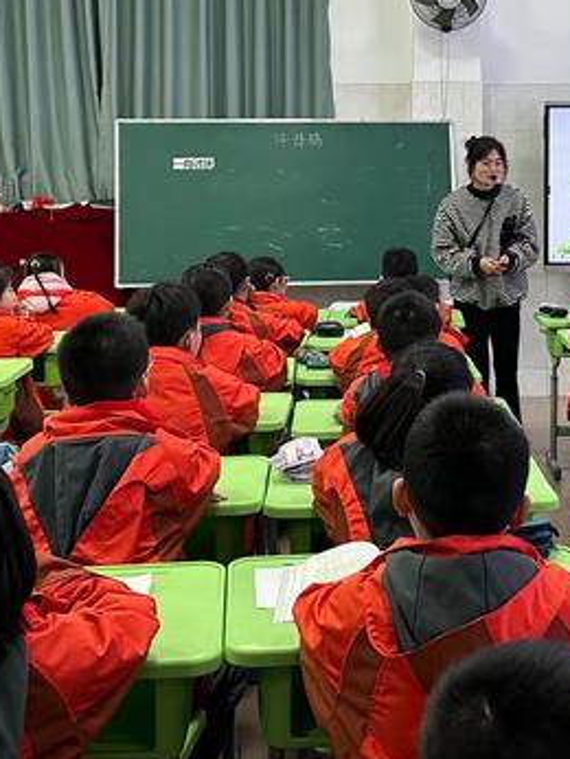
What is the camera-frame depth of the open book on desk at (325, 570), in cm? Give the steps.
Opposite edges: (254, 587), (380, 551)
Real size across the line of sight ≈ 21.0 cm
Apparent size = √((380 − 254)² + (587 − 551)²) = 131 px
Focal length ≈ 1200 px
Distance = focal length × real size ÷ apparent size = 1200 × 21.0 ÷ 131 = 192.4 cm
